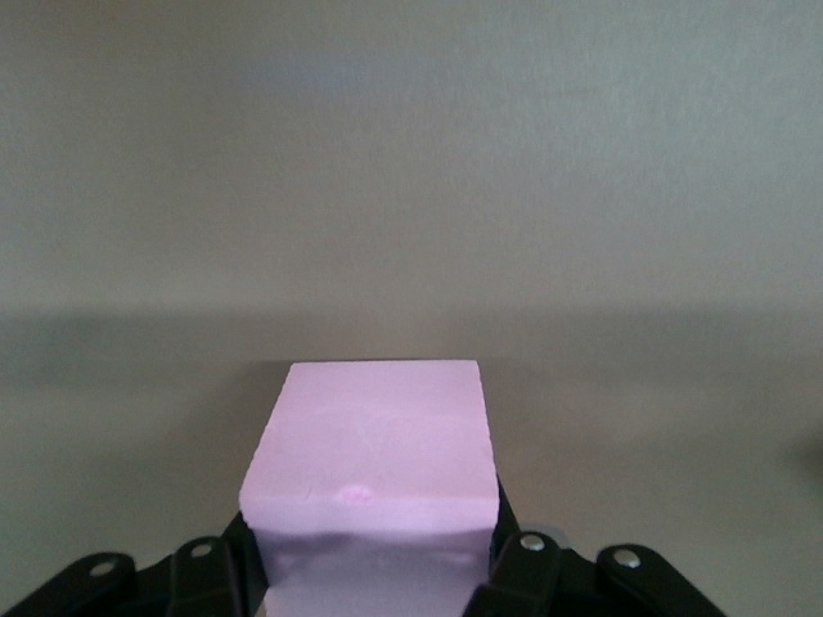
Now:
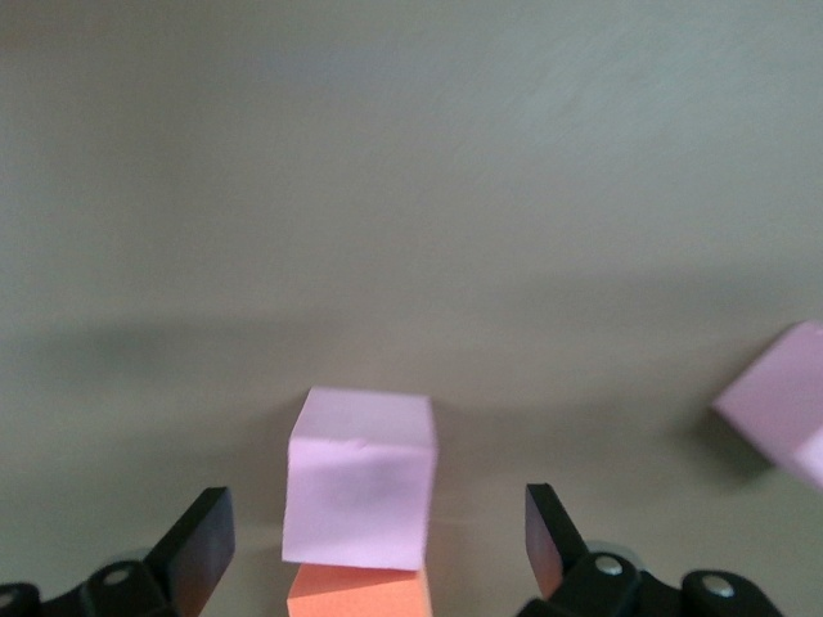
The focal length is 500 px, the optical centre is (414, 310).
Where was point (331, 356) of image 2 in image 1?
[387, 311]
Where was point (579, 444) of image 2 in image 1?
[687, 456]
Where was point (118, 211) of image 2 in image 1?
[128, 84]
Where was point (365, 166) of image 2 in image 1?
[465, 60]
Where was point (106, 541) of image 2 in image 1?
[59, 531]
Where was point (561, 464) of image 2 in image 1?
[660, 480]
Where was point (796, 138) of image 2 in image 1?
out of view
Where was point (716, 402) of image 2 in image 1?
out of view
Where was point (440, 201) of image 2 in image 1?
[556, 118]
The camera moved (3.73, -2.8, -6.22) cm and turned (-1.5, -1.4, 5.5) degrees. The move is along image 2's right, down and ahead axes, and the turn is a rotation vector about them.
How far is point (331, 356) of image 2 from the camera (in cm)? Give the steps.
Match in image 1: (387, 311)
Lens distortion: small
Corrected for the turn = (387, 311) rotated by (1.5, 1.4, -5.5) degrees = (399, 300)
Disparity in x = 399 - 331 = 68 px
Pixels from centre = 399 - 414 = -15 px
Depth = (focal length × move right - pixels from centre × move ahead) / disparity = (500 × 3.73 - (-15) × (-6.22)) / 68 = (1865 - 93.3) / 68 = 1771.7 / 68 = 26.1 cm
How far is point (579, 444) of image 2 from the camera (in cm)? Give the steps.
Match in image 1: (687, 456)
Lens distortion: small
Corrected for the turn = (687, 456) rotated by (1.5, 1.4, -5.5) degrees = (713, 416)
Disparity in x = 713 - 579 = 134 px
Pixels from centre = 713 - 414 = 299 px
Depth = (focal length × move right - pixels from centre × move ahead) / disparity = (500 × 3.73 - 299 × (-6.22)) / 134 = (1865 - (-1859.78)) / 134 = 3724.78 / 134 = 27.8 cm
